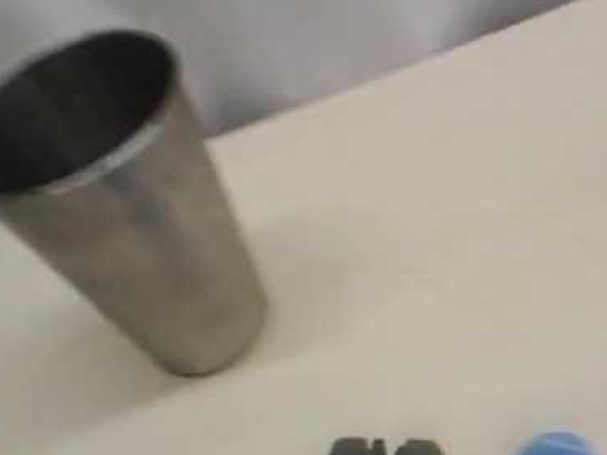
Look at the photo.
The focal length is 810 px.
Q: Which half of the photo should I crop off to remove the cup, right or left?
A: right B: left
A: B
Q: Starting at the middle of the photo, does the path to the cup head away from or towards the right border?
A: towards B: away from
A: B
